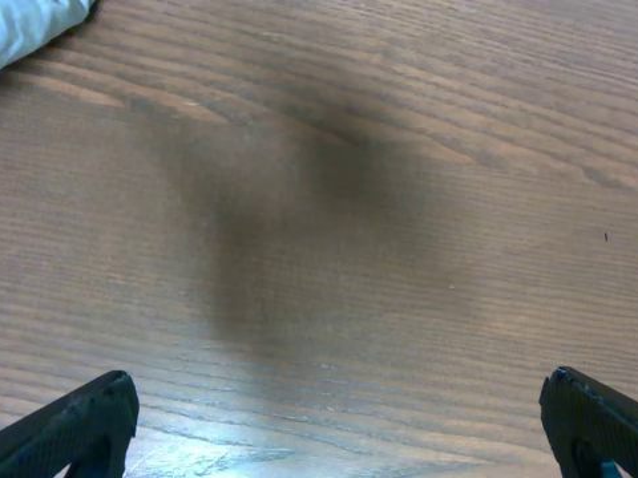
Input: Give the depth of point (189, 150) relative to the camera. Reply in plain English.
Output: 26.1 cm, roughly.
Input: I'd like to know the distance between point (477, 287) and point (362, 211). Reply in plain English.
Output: ~8.5 cm
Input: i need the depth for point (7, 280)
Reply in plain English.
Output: About 23.4 cm from the camera.
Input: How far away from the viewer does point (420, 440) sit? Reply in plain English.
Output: Roughly 23.6 cm from the viewpoint.
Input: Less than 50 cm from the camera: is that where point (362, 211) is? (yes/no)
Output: Yes
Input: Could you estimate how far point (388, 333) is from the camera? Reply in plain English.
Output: 24.8 cm, roughly.
